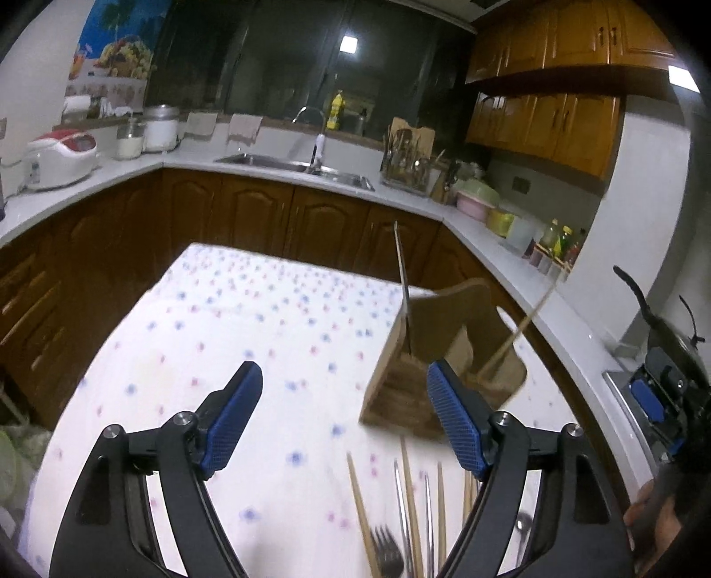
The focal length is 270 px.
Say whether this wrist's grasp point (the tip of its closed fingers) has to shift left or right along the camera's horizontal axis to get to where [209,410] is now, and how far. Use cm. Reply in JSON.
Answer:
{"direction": "left", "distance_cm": 4.3}

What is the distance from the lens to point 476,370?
0.933ft

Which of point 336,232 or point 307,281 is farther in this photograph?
point 336,232

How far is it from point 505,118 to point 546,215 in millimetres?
577

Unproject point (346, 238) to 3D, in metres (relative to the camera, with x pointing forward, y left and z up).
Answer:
(1.276, -0.018, 0.253)

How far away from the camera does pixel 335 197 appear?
1.17m

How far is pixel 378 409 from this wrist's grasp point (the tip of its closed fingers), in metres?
0.17

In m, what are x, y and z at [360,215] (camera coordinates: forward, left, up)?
(1.219, -0.080, 0.349)

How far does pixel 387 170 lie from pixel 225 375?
1449 millimetres

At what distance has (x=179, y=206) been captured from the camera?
3.754 ft

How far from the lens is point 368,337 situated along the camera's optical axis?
16.81 inches

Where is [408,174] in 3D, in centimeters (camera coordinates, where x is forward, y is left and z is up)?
(144.0, -37.6, 67.4)

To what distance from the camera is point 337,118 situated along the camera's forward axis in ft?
4.63

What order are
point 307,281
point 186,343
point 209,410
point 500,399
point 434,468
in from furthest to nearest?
point 307,281
point 186,343
point 434,468
point 500,399
point 209,410

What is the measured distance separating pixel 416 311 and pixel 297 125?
1.59m

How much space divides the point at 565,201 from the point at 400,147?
3.105 feet

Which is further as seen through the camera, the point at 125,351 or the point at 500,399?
the point at 125,351

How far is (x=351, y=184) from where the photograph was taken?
1.27 m

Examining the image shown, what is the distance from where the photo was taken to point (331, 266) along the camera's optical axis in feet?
4.43

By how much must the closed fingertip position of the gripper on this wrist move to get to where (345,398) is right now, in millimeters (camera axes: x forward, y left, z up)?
(187, -4, -94)

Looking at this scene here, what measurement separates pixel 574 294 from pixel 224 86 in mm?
2280

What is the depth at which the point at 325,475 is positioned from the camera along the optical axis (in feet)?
0.74

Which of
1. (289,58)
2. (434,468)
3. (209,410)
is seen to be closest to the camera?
(209,410)

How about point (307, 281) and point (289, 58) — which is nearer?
point (307, 281)

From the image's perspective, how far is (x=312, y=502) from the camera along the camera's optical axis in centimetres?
19.9

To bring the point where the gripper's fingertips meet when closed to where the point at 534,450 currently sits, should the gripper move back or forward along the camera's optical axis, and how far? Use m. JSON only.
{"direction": "back", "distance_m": 0.073}

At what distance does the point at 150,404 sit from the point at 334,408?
0.696ft
